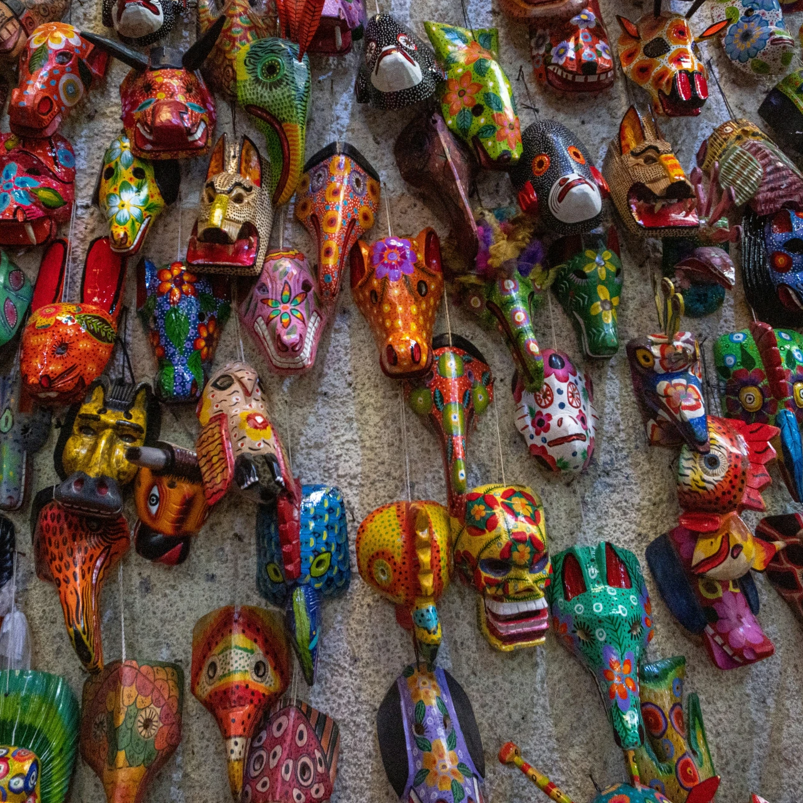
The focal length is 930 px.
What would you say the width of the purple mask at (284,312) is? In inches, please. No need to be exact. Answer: 3 in
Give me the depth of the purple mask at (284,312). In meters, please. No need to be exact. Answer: 0.90 m
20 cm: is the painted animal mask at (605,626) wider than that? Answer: No
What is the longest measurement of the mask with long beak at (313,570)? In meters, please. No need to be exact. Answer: 0.18 m
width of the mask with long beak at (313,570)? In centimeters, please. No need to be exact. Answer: 9 cm
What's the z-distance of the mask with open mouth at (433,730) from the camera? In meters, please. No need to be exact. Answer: 0.82 m
